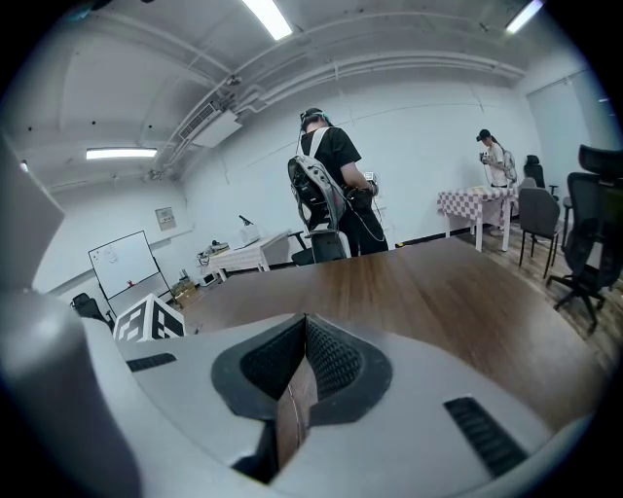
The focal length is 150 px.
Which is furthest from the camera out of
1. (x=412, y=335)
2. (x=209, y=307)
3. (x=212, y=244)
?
(x=212, y=244)

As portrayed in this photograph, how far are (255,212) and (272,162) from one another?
953mm

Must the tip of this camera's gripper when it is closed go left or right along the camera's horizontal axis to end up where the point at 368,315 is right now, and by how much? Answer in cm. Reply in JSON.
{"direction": "right", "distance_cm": 14.3}

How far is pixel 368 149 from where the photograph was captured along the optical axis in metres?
1.82

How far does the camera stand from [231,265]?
195.6 cm

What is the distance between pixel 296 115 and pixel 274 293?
2.69 m

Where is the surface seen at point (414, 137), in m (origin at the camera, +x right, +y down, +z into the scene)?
(1.525, -1.533, 1.563)

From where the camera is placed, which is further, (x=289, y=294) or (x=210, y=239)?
(x=210, y=239)

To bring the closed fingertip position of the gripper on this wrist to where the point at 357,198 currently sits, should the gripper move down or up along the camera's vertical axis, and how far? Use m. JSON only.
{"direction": "up", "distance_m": 0.284}

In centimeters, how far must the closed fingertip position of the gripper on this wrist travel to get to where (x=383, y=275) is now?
39.5

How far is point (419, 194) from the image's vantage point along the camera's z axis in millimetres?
1784

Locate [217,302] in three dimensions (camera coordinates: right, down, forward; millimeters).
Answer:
(-404, 264, 572)

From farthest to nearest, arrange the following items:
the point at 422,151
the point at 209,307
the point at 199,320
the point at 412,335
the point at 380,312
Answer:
the point at 422,151 > the point at 209,307 > the point at 199,320 > the point at 380,312 > the point at 412,335

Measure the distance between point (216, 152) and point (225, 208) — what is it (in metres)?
1.26

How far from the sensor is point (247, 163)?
243.1cm

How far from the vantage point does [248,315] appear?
17.04 inches

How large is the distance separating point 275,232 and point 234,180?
1.37 m

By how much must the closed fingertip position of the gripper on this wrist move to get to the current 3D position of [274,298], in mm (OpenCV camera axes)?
(-110, 138, 390)

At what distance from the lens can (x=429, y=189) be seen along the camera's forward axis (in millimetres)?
1710

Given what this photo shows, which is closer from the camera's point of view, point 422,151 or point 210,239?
point 422,151

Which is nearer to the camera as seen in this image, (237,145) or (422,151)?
(422,151)

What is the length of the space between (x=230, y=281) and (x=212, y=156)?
10.570ft

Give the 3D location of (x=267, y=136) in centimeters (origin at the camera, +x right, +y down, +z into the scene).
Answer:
(-71.0, -187.6, 218.4)

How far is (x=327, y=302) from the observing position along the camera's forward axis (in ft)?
1.29

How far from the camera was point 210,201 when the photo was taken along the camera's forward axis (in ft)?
9.63

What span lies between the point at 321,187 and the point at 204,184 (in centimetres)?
344.6

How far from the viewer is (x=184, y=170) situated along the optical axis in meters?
2.90
